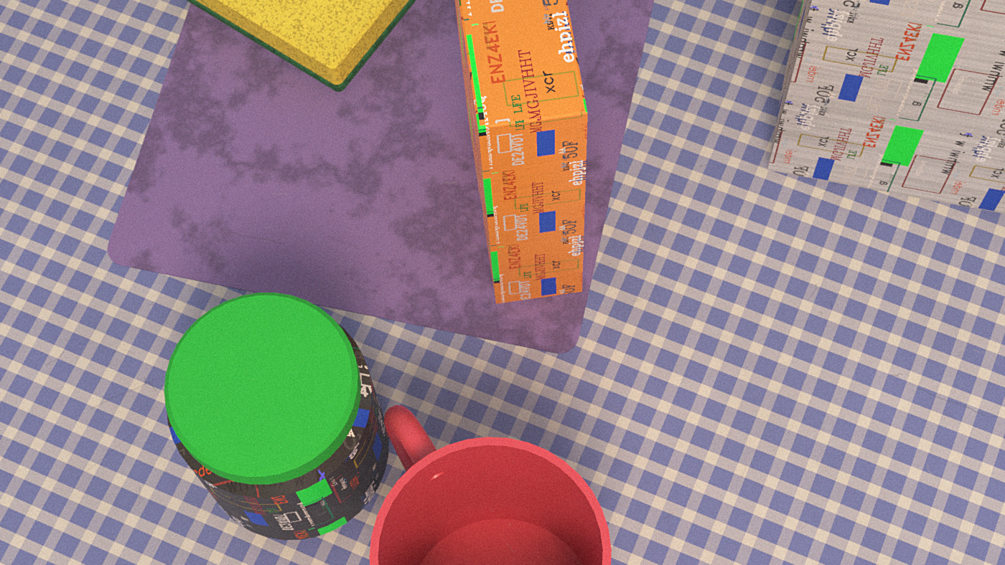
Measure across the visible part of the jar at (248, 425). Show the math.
Actual size: about 7.8 cm
Opposite edges: (178, 449), (373, 384)
Size in pixels = sqrt((373 - 178)^2 + (449 - 384)^2) = 206 px
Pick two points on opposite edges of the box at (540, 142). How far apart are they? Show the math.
Actual size: about 4.2 cm
Opposite edges: (473, 152), (586, 136)
Size in pixels = sqrt((586 - 473)^2 + (152 - 136)^2) = 114 px
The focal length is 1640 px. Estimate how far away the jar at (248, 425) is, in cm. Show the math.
Depth = focal length * actual size / size in pixels = 1640 * 7.8 / 206 = 62.1 cm
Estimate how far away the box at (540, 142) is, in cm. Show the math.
Depth = focal length * actual size / size in pixels = 1640 * 4.2 / 114 = 60.4 cm
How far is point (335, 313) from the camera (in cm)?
73.1
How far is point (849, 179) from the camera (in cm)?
74.0
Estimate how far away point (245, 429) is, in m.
0.611
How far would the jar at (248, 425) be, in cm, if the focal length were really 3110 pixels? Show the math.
Depth = focal length * actual size / size in pixels = 3110 * 7.8 / 206 = 117.8 cm
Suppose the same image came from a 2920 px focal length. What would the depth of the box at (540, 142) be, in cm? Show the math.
Depth = focal length * actual size / size in pixels = 2920 * 4.2 / 114 = 107.6 cm
